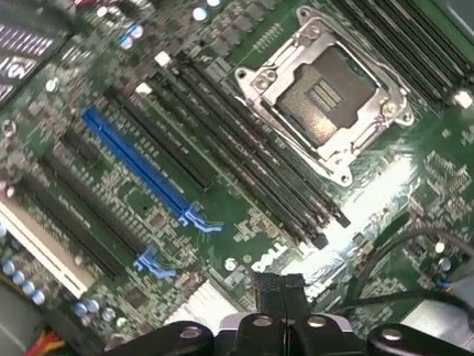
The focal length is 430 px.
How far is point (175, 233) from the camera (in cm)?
28.5
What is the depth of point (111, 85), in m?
0.28
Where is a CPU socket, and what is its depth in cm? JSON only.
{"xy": [321, 93], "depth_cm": 27.8}
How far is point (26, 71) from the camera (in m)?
0.27
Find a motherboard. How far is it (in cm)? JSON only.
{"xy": [261, 104], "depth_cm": 27.8}
